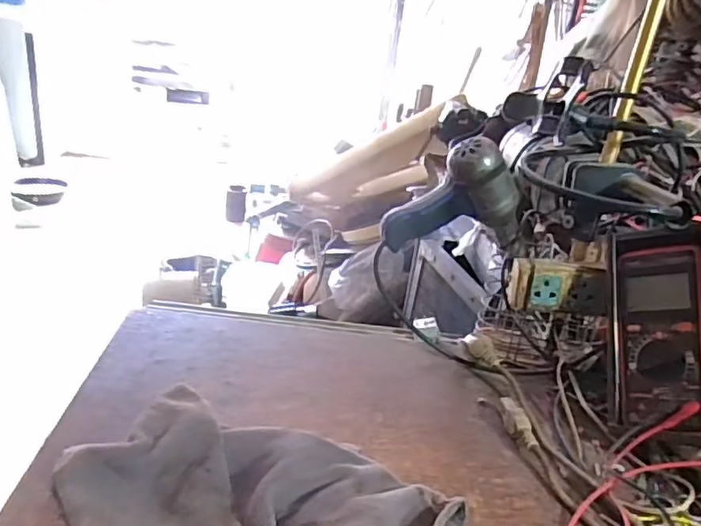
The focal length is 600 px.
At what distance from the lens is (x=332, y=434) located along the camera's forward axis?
21.67 inches

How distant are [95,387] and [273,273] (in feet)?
5.847

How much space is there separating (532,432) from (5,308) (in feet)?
7.238

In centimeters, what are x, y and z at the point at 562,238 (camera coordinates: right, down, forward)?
(25.1, -2.9, 70.9)

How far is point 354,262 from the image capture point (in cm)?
206.7

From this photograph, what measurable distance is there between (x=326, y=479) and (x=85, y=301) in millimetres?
2292

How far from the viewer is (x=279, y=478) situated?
0.443 m

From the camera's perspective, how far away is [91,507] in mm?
429

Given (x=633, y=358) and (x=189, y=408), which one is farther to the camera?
(x=633, y=358)

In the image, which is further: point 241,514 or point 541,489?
point 541,489

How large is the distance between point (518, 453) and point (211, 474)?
0.291 meters

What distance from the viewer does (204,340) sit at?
66.0cm

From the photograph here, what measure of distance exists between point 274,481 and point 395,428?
0.166 meters

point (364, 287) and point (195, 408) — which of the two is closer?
point (195, 408)

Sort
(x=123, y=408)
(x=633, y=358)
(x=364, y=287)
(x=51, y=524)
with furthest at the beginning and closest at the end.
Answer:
(x=364, y=287), (x=633, y=358), (x=123, y=408), (x=51, y=524)

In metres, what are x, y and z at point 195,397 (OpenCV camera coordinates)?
(-0.131, 0.113, 0.508)

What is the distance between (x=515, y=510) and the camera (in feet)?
1.652

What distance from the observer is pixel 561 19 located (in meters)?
2.319

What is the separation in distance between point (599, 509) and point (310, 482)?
0.257m

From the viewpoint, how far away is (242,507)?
1.441 feet

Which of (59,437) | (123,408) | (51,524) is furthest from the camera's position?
(123,408)

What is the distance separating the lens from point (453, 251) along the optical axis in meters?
1.195

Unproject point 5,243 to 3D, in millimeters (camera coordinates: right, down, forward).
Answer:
(-1333, -75, 2335)
